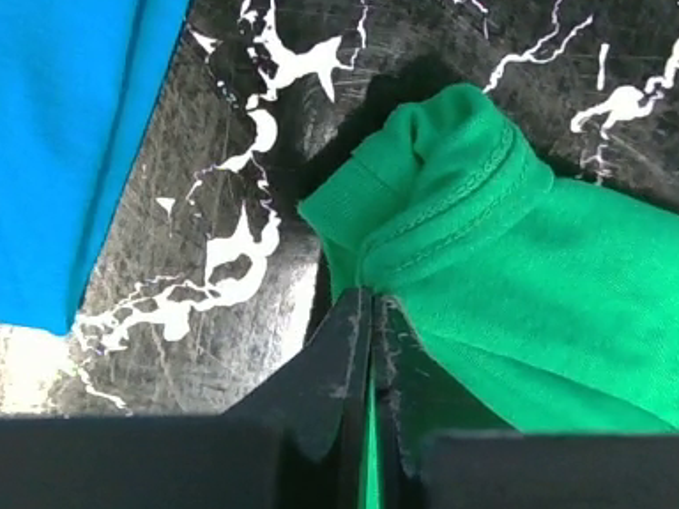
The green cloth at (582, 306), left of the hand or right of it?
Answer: right
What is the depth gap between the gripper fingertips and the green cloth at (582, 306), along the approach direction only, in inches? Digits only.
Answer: 0.8
